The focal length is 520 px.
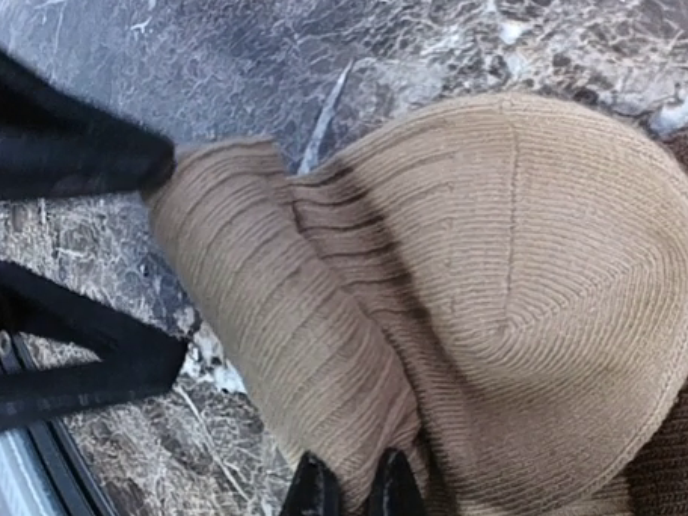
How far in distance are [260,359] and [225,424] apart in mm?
61

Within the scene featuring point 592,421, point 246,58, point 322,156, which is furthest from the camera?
point 246,58

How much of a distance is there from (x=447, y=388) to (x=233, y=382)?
7.0 centimetres

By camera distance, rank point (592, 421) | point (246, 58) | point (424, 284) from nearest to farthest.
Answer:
point (592, 421) → point (424, 284) → point (246, 58)

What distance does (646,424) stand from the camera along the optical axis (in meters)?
0.063

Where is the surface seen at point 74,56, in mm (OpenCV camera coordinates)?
(-145, -111, 241)

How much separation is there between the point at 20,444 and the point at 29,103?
254mm

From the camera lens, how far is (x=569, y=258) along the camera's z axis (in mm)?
75

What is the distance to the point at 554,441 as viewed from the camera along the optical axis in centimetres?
7.3

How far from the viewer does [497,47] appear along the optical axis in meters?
0.097

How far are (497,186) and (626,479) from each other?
0.175ft

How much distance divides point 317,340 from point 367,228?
26mm

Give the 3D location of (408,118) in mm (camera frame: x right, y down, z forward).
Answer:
(12, -26, 94)

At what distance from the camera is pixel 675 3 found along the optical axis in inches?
2.93

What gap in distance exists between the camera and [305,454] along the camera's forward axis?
0.075 metres

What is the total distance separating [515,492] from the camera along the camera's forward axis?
75mm

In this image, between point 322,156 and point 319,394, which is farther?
point 322,156

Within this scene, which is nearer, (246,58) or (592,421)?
(592,421)

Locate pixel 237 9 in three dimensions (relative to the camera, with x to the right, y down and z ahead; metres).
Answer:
(-0.034, -0.080, 0.151)

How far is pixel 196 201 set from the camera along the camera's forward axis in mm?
93

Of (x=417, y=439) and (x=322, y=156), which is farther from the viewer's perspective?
(x=322, y=156)

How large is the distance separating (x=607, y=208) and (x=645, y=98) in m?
0.025

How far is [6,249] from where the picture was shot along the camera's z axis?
287mm
